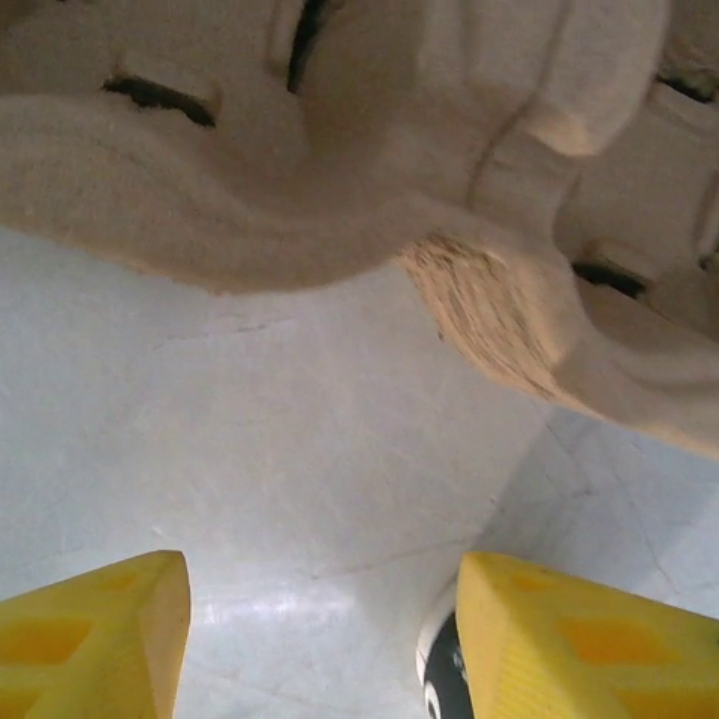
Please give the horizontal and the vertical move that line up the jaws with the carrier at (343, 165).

right 0.3cm, up 5.9cm

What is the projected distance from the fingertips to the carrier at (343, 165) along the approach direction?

approximately 3.1cm

